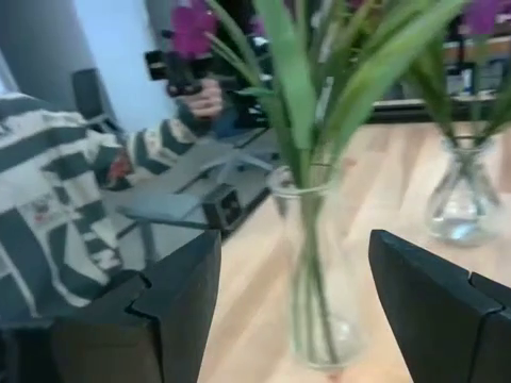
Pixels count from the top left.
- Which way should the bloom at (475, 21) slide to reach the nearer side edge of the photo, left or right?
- right
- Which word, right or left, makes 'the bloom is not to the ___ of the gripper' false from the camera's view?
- right
